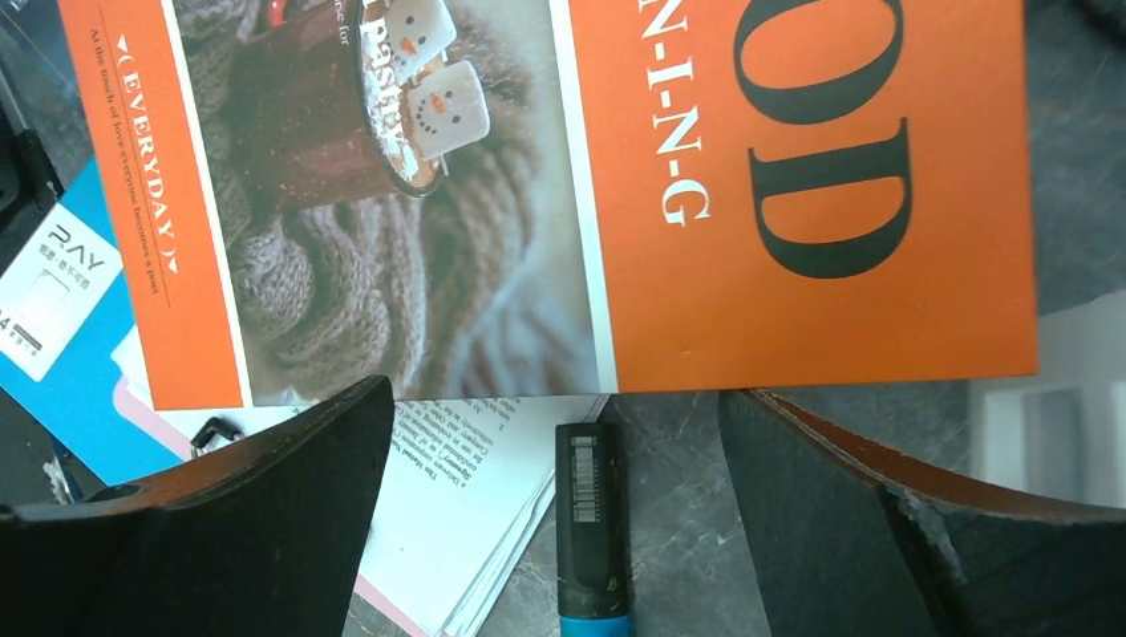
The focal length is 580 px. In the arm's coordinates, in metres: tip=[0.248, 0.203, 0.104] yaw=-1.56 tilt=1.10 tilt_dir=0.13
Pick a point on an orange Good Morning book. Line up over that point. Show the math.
Orange Good Morning book: pixel (498, 198)
Spot straight below the gripper: (556, 385)
Gap right in the image ≈ -0.012 m
Gap up in the image ≈ 0.047 m
Image right, in the arm's axes = (cos(yaw), sin(yaw)) = (cos(-1.56), sin(-1.56)) = (0.011, -1.000)
Image up, in the arm's axes = (-sin(yaw), cos(yaw)) = (1.000, 0.011)
Move = gap right × image right + gap up × image up = -0.012 × (0.011, -1.000) + 0.047 × (1.000, 0.011) = (0.047, 0.013) m
New position = tip + move = (0.248, 0.203) + (0.047, 0.013) = (0.295, 0.216) m
Length of the move = √(0.047² + 0.013²) = 0.049 m
Lined up already (within 0.02 m)? 0.049 ≥ 0.02, so no
